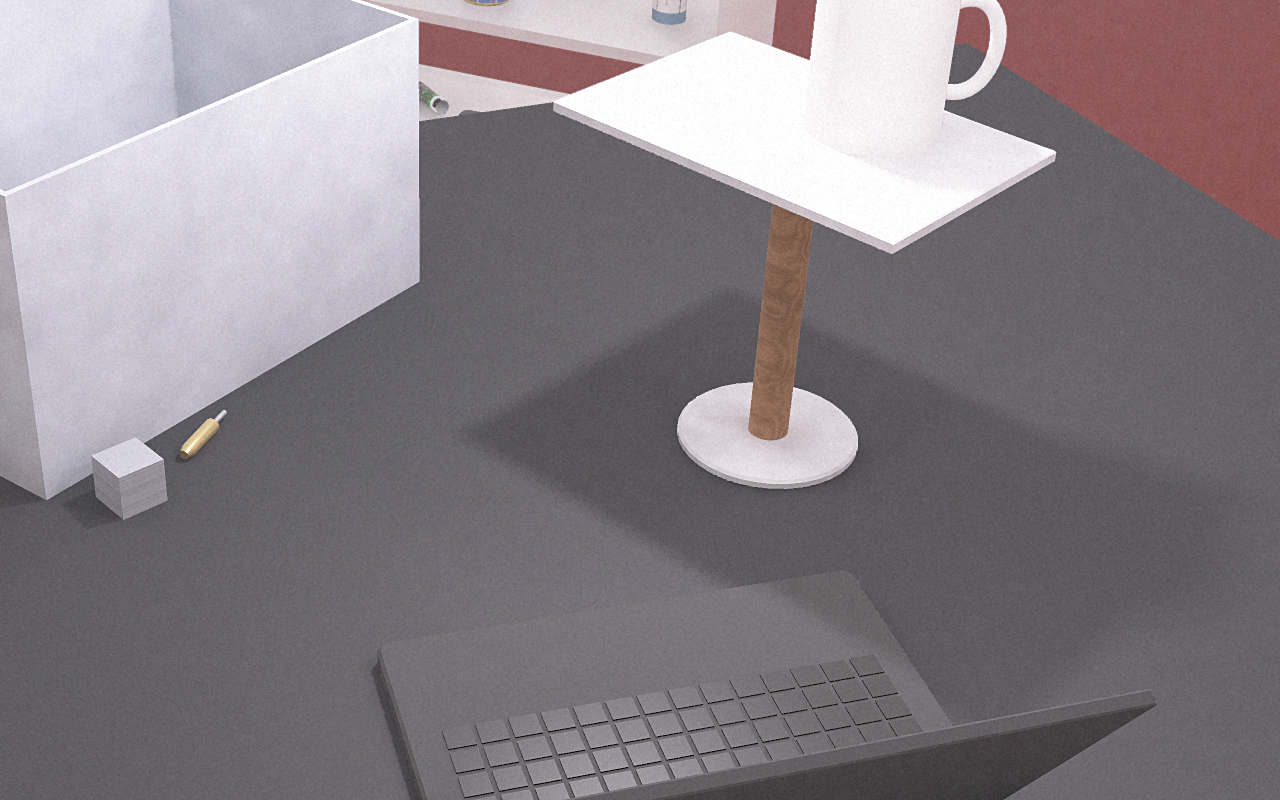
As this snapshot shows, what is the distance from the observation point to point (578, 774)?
1019 mm

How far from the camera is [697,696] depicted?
1.078 meters

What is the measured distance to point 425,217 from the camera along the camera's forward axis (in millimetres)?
1586

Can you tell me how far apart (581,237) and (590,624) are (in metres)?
0.521

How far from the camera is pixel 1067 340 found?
1.475 meters

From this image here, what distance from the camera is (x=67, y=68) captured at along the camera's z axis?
1.447 meters

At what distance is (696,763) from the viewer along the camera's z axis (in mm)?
1031

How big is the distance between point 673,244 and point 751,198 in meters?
0.118

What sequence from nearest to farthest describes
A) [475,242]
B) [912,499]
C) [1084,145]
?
[912,499] < [475,242] < [1084,145]

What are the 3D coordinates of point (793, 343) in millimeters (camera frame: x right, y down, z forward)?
(105, -38, 1277)

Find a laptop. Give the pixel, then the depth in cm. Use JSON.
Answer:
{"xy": [711, 707], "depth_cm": 107.1}

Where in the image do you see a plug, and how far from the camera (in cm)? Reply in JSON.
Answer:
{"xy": [201, 436], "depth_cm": 127.6}

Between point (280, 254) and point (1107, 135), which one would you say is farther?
point (1107, 135)

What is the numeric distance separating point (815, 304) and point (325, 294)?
0.389m

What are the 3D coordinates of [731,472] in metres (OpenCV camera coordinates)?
(0.062, 0.050, 1.280)

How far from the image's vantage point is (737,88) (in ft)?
4.088

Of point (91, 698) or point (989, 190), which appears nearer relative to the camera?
point (91, 698)

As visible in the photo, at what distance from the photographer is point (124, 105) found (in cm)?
151.1

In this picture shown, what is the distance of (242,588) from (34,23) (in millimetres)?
514
